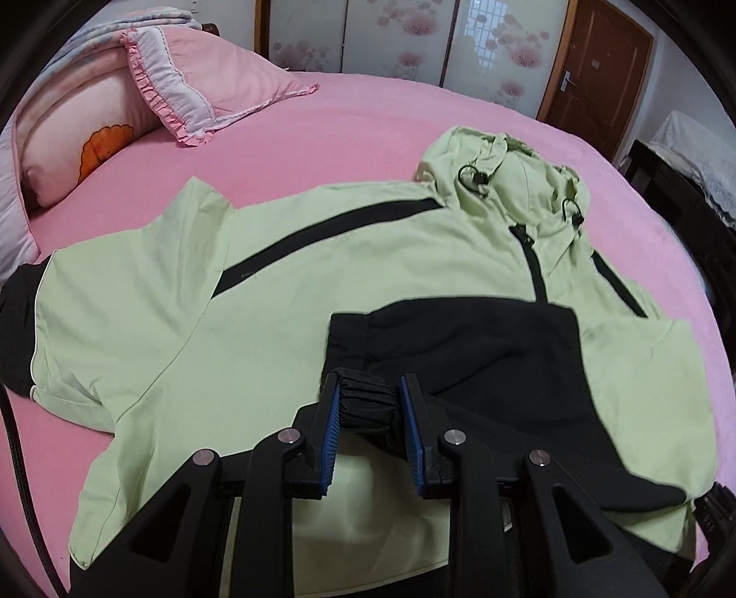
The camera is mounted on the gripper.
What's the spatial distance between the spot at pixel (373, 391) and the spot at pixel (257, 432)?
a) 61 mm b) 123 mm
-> a)
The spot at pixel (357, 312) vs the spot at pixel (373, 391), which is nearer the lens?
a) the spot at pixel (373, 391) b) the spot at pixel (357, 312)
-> a)
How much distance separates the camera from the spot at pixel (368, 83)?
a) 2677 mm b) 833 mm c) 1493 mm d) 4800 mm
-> b)
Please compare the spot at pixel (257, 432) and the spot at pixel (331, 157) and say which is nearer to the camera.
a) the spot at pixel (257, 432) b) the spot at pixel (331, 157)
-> a)
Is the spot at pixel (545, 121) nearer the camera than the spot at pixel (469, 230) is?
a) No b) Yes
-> a)
